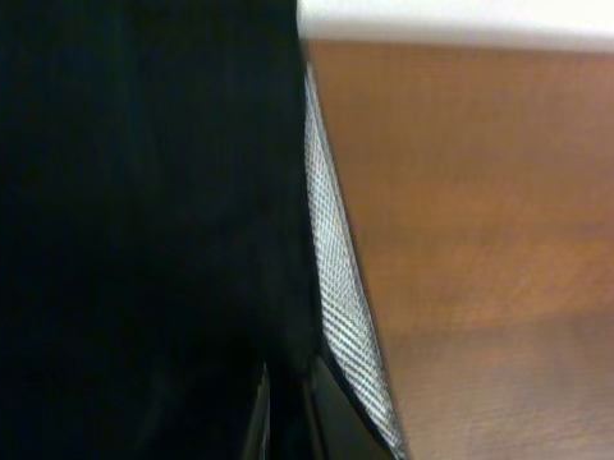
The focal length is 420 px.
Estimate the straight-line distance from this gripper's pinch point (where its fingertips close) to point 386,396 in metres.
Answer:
0.102

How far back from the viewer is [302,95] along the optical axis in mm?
194

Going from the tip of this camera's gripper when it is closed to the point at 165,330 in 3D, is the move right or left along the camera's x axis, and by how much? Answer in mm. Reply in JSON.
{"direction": "left", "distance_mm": 51}

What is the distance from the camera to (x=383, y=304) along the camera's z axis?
0.188m

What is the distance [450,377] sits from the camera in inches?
7.50

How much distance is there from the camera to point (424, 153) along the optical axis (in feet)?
0.676

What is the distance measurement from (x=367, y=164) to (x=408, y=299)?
0.066 metres

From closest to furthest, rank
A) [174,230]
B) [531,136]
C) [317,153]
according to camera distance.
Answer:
[174,230], [317,153], [531,136]

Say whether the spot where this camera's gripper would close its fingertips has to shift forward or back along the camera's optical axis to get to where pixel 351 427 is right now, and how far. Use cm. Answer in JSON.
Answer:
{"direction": "back", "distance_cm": 3.2}

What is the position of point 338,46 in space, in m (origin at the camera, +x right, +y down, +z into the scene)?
(0.015, -0.090, 0.204)

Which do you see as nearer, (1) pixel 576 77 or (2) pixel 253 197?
(2) pixel 253 197

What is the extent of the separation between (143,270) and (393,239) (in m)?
0.110

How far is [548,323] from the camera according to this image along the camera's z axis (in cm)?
20.8

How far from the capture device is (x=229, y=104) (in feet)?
0.602

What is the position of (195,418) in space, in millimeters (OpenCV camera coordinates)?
(-44, 73, 159)

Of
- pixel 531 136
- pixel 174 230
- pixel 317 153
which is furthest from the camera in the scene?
pixel 531 136

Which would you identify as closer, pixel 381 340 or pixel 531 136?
pixel 381 340

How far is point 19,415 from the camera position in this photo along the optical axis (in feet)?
0.472

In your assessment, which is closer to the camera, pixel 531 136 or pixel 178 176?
pixel 178 176

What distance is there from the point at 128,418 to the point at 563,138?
0.250m

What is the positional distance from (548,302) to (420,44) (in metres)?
0.145

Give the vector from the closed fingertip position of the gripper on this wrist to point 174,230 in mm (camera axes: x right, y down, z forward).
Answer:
(-49, -34, 74)

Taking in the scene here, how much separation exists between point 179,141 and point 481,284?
15.4cm

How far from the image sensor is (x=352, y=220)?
0.626 feet

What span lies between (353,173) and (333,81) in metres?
0.046

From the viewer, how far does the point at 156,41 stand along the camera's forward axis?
0.179 meters

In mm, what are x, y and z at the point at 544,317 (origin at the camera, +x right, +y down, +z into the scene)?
(116, 43, 208)
